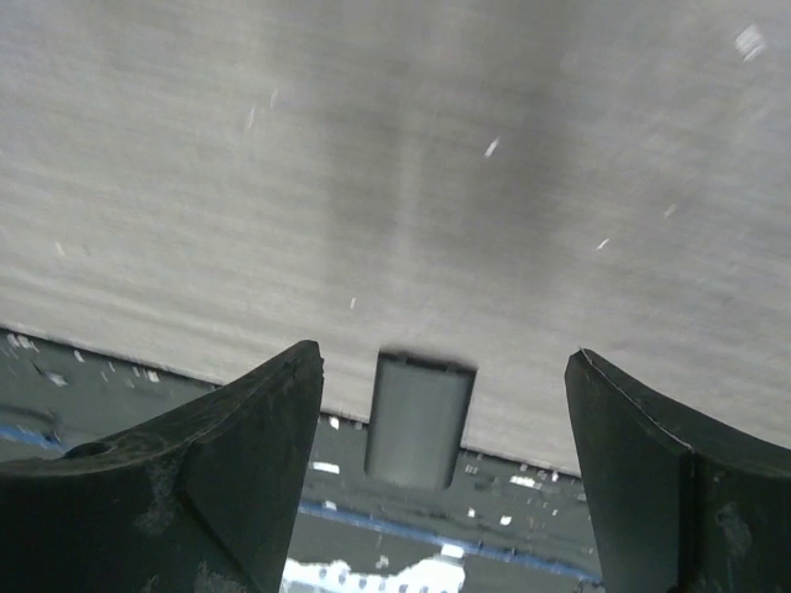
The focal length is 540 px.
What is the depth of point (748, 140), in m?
0.159
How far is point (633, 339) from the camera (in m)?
0.198
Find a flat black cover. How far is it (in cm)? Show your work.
Location: (419, 419)
Opposite edges: (371, 411), (463, 429)
Span in the image = √((463 - 371)² + (429 - 411)²) = 94 px
True span ≈ 3.9 cm
Depth = focal length · true span / span in the image = 540 · 3.9 / 94 = 22.4 cm
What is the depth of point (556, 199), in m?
0.174
